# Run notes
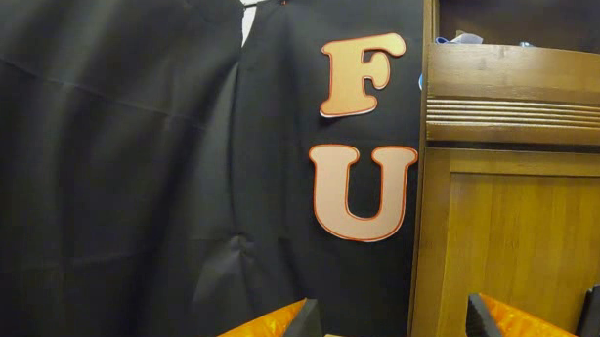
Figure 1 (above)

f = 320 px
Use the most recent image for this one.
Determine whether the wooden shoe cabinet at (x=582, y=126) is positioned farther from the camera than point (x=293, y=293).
no
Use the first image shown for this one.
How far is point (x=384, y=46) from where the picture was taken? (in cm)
90.4 cm
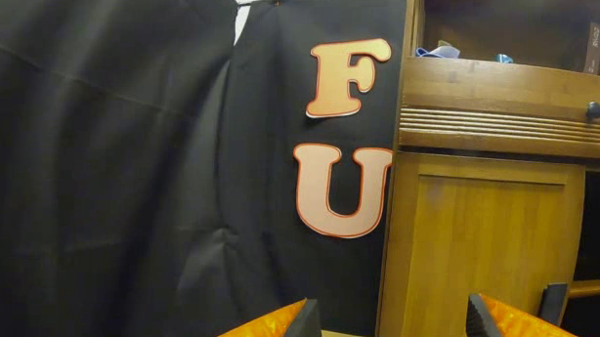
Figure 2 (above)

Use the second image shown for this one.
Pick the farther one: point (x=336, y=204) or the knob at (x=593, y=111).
point (x=336, y=204)
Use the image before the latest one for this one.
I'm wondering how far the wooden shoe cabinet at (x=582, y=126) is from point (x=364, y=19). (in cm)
90.6 cm
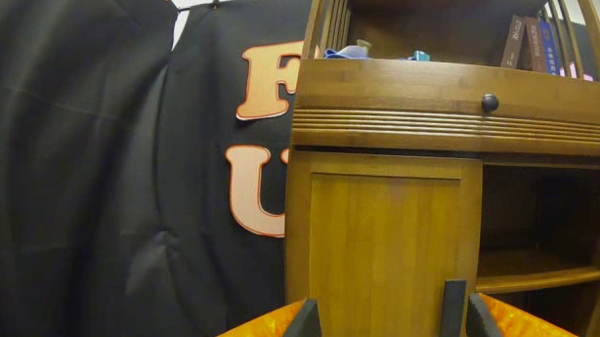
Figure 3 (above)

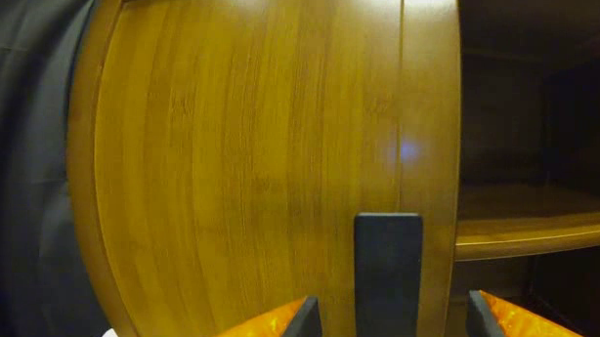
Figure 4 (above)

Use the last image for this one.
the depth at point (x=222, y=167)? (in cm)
18.1 cm
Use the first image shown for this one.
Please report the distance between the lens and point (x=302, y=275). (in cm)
98.8 cm
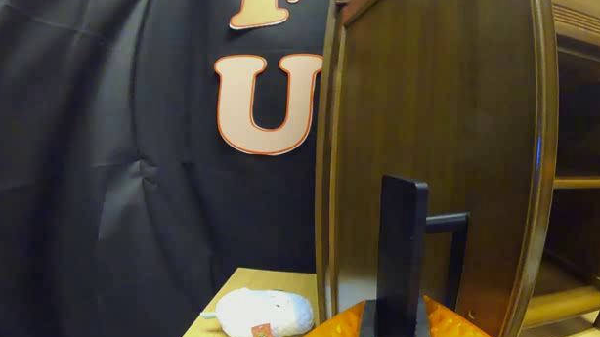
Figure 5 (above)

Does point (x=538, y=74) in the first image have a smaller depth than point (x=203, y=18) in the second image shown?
yes
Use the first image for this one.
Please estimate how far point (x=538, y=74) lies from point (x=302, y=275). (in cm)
93.3 cm
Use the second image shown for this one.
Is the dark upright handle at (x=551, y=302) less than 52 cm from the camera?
yes
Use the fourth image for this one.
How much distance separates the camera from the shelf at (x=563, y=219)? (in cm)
19.1 cm
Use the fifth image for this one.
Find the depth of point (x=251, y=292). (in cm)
56.0 cm
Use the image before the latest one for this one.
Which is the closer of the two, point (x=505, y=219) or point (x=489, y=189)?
point (x=505, y=219)
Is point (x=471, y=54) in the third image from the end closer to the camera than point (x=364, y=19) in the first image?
yes
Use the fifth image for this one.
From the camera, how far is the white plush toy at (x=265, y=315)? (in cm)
50.9 cm
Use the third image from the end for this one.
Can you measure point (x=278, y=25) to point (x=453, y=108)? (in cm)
91.6 cm
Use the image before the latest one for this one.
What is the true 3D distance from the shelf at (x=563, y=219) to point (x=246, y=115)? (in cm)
26.3 cm
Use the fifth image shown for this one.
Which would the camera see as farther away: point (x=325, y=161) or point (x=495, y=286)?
point (x=325, y=161)
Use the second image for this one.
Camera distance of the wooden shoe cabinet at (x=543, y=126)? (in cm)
31.5 cm
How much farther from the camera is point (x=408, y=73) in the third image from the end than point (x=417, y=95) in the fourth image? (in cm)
25.1 cm
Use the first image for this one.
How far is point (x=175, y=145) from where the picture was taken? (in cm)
85.6 cm
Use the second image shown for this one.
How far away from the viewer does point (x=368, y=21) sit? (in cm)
99.7 cm
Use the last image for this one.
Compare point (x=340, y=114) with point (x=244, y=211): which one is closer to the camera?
point (x=340, y=114)
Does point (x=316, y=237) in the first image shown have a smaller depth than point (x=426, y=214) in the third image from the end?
no
